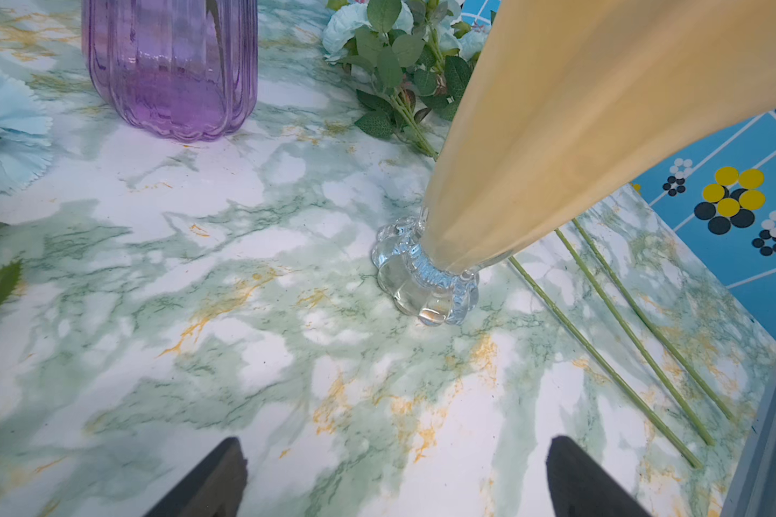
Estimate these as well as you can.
1. If the image were flipped top to bottom before planning, on which side, right or left, would the vase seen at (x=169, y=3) appear?
left
2. With the least rotation, the arm should get the vase off the edge of the image. Should the camera yaw left or right?
right
